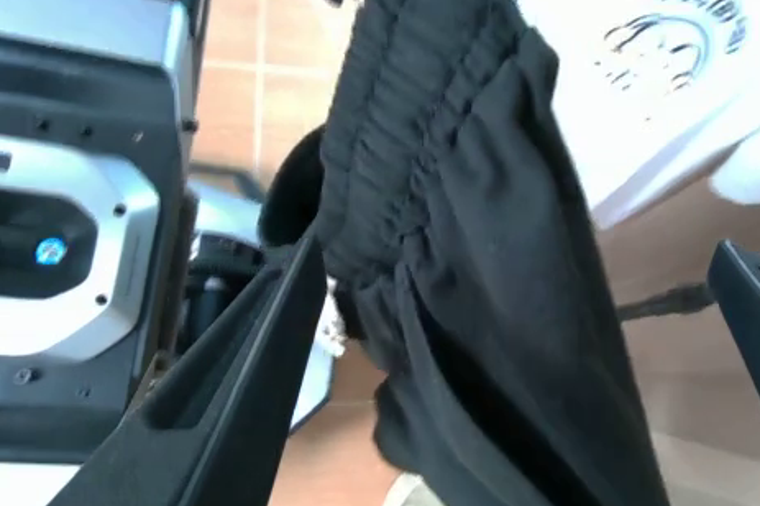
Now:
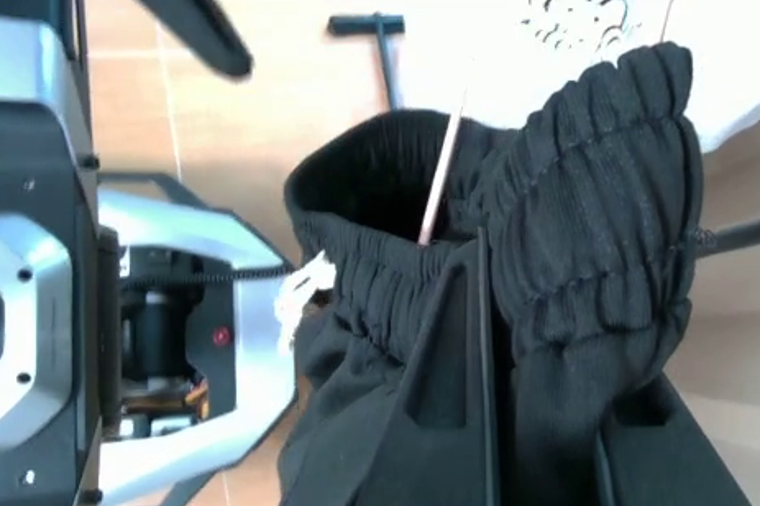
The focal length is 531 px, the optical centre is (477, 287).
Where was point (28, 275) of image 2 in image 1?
[122, 211]
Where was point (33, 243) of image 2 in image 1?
[132, 186]
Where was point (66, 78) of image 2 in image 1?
[185, 51]
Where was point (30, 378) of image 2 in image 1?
[106, 301]
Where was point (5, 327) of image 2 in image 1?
[95, 253]
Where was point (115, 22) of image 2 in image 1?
[225, 36]
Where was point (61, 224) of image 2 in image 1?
[157, 173]
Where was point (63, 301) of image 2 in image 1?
[145, 240]
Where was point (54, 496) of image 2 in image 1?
[106, 412]
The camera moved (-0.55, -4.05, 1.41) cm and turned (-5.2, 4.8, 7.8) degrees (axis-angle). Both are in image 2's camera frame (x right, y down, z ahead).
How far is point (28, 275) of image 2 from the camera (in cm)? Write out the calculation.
Match in image 1: (122, 211)
Lens distortion: too large to triangulate
Estimated depth ≈ 31.5 cm
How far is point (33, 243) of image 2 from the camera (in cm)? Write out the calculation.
Match in image 1: (132, 186)
Lens distortion: too large to triangulate
Estimated depth ≈ 32.2 cm
